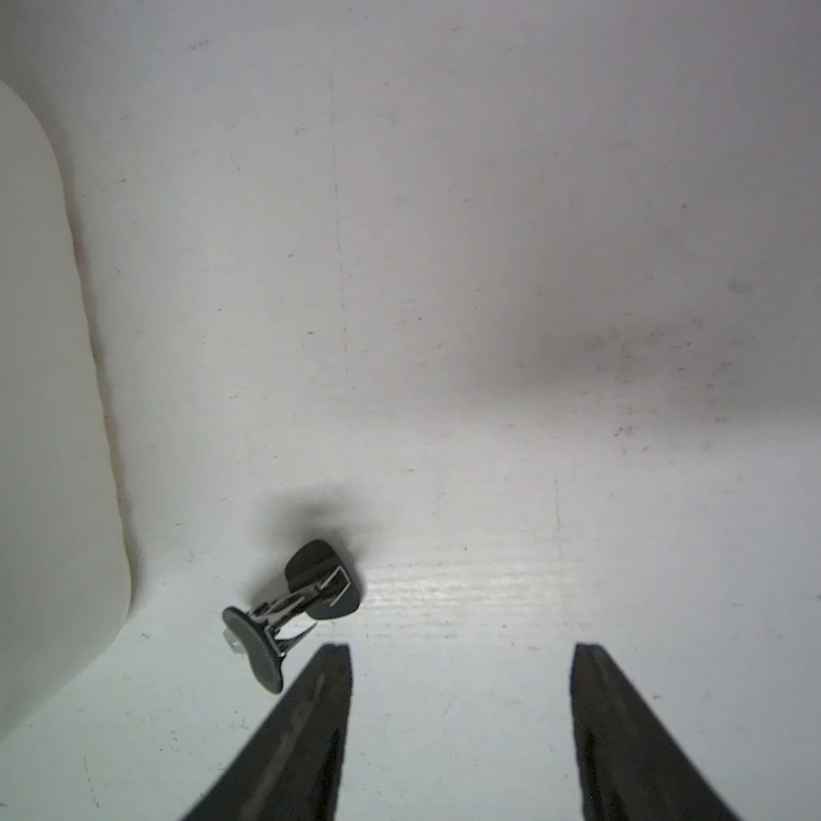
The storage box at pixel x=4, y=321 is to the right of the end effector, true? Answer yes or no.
No
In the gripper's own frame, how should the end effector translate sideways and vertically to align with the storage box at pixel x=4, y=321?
Go 0.141 m to the left and 0.046 m up.
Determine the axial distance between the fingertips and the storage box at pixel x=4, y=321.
That'd be 0.078 m.
